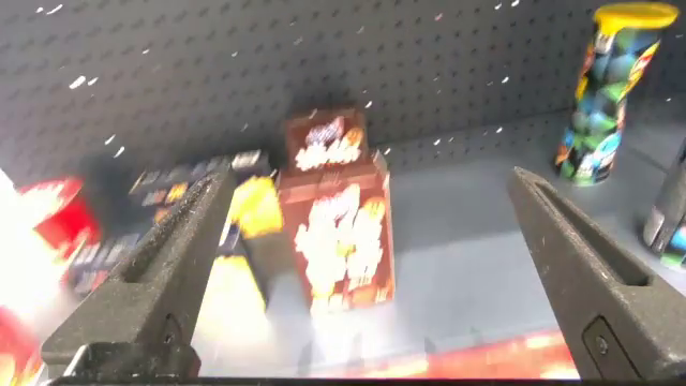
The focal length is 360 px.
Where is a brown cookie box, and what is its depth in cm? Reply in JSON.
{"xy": [356, 291], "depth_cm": 34.1}
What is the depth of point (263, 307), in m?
0.356
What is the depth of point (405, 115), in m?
0.496
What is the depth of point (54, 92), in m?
0.408
